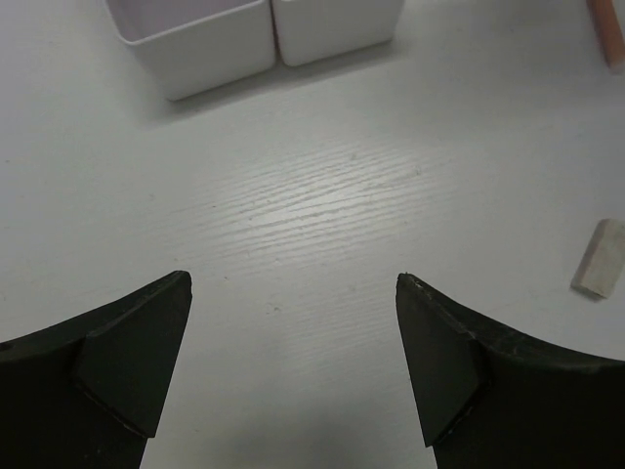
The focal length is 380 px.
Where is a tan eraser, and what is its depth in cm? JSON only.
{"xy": [602, 266], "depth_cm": 25.6}
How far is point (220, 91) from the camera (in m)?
0.295
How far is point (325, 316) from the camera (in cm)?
26.7
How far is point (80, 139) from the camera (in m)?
0.292
